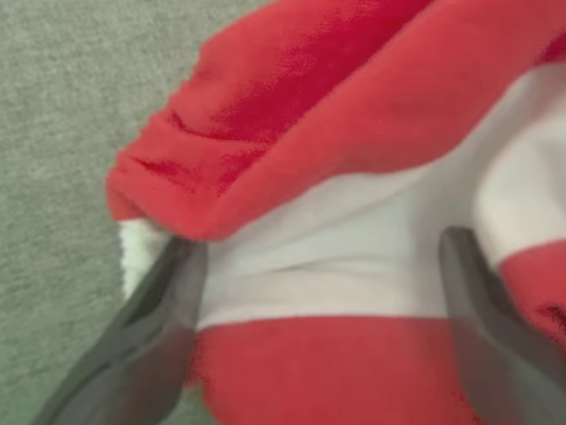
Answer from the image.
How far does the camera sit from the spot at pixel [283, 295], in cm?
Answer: Approximately 10.2 cm.
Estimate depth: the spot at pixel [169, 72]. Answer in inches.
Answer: Close to 4.8 in.
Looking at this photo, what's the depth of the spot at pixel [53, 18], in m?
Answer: 0.122 m or so.
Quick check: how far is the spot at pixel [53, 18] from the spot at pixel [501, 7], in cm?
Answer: Somewhere around 9.0 cm.
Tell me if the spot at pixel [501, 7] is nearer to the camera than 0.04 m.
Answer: no
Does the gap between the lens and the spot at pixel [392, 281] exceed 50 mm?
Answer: yes
